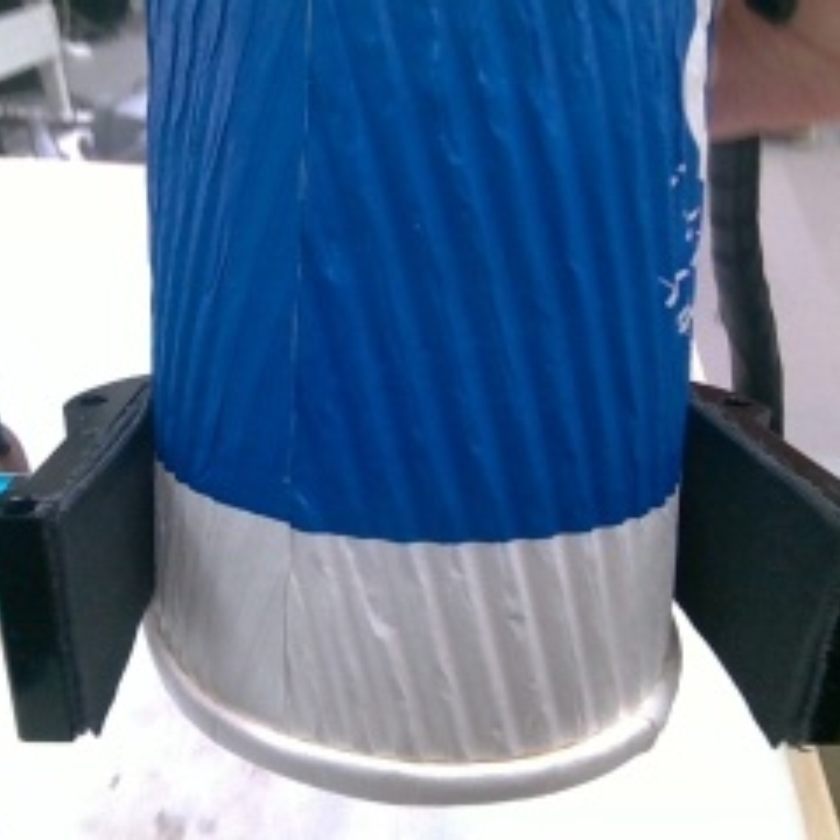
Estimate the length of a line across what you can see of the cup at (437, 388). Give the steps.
True span: about 5.7 cm
Endpoints: (155, 388), (687, 388)
Apparent span = 687 - 155 = 532 px
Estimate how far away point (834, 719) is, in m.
0.075
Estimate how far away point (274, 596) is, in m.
0.076
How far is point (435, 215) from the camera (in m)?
0.066
